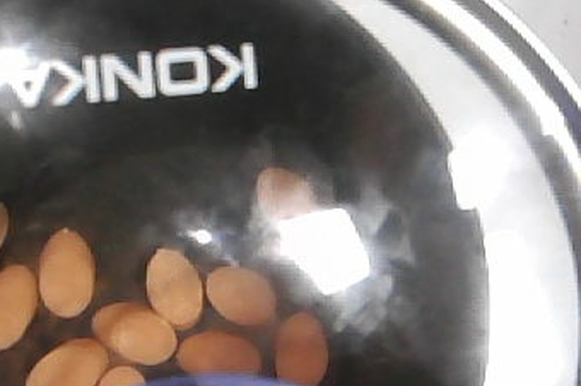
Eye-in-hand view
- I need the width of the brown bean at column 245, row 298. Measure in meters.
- 0.021m
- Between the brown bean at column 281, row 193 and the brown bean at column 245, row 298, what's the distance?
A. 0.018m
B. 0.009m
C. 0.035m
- C.
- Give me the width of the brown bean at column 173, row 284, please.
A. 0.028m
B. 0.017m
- B.
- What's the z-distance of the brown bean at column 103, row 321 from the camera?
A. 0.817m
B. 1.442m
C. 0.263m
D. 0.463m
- C.
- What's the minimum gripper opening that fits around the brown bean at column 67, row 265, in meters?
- 0.017m
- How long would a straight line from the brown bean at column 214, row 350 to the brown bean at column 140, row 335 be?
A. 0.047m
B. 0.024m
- B.
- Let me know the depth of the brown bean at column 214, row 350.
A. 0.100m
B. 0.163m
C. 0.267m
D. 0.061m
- C.
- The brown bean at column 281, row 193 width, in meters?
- 0.016m
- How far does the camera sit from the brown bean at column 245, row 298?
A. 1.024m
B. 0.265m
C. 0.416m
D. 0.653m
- B.
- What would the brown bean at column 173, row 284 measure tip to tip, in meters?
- 0.024m
